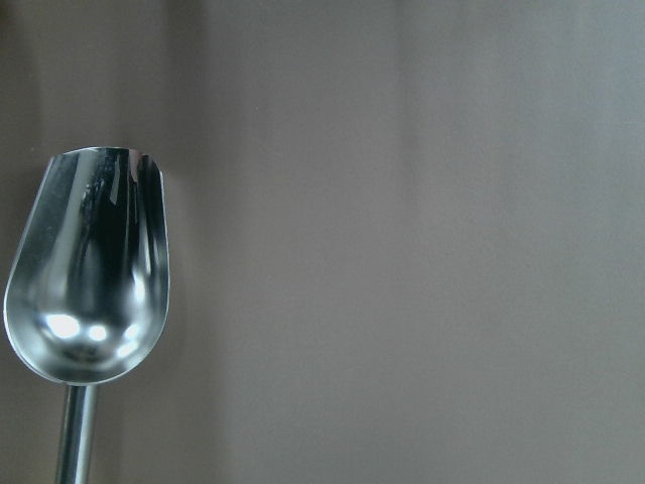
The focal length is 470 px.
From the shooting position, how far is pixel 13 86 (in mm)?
302

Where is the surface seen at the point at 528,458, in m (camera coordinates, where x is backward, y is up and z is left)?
(-0.346, -0.162, -0.153)

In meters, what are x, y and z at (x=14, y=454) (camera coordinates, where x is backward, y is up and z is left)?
(-0.328, -0.152, 0.219)

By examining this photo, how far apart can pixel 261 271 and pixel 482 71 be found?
20.3cm

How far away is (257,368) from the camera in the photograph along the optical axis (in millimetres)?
330

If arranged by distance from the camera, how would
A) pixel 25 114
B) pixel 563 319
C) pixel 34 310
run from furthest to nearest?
pixel 563 319
pixel 25 114
pixel 34 310

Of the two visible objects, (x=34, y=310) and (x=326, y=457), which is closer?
(x=34, y=310)

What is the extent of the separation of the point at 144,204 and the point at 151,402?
141mm

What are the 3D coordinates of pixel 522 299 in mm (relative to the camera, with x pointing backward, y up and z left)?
(-333, -43, -142)

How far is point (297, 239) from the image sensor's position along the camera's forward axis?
32.1cm

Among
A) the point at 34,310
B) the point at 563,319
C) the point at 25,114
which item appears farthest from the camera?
the point at 563,319

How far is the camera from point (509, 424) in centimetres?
34.3

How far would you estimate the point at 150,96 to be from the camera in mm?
306

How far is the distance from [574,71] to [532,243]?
121 mm

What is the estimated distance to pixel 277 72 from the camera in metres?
0.31

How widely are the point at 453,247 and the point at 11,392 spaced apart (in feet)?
1.07

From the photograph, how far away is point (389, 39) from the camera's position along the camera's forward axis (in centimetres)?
31.0

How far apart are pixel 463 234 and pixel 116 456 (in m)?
0.29

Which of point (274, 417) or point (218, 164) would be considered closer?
point (218, 164)

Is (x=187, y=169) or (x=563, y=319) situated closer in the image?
(x=187, y=169)

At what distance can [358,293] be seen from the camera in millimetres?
327

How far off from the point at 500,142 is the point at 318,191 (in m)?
0.13

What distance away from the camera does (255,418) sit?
334 mm
